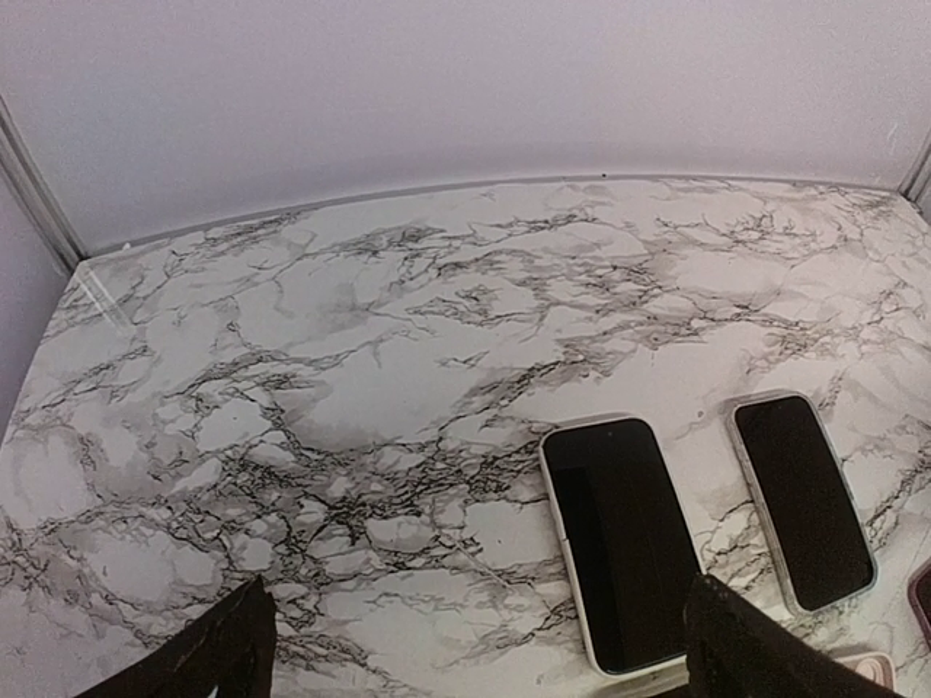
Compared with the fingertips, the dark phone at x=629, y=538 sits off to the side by 0.085 m right.
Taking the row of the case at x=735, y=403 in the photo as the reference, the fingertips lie below it.
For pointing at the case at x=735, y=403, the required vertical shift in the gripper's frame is down.
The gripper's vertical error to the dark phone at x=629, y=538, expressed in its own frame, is 0.109 m down.
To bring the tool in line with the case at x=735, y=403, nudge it right.
